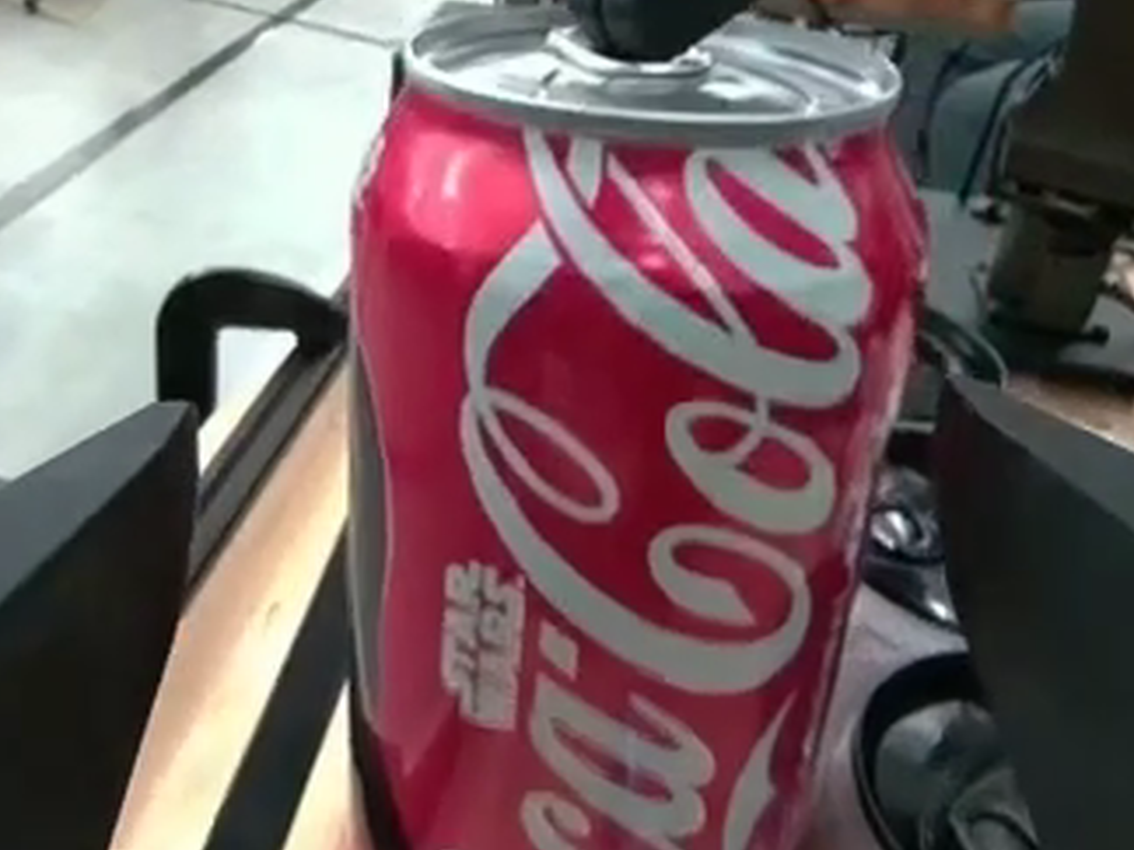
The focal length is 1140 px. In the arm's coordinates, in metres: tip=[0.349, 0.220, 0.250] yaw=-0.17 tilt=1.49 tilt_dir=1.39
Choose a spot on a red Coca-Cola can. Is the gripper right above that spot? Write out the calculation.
Red Coca-Cola can: at (642, 232)
Where the gripper would land: (524, 455)
Offset right in the picture ≈ 0.008 m
Offset up in the picture ≈ -0.004 m
Picture right, in the arm's axes = (cos(yaw), sin(yaw)) = (cos(-0.17), sin(-0.17)) = (0.986, -0.169)
Picture up, in the arm's axes = (-sin(yaw), cos(yaw)) = (0.169, 0.986)
Move = offset right * picture right + offset up * picture up = 0.008 * (0.986, -0.169) + (-0.004) * (0.169, 0.986) = (0.007, -0.005) m
New position = tip + move = (0.349, 0.220) + (0.007, -0.005) = (0.356, 0.215) m
Distance to move = sqrt(0.007^2 + (-0.005)^2) = 0.009 m
Lined up (within 0.02 m)? 0.009 < 0.02, so yes
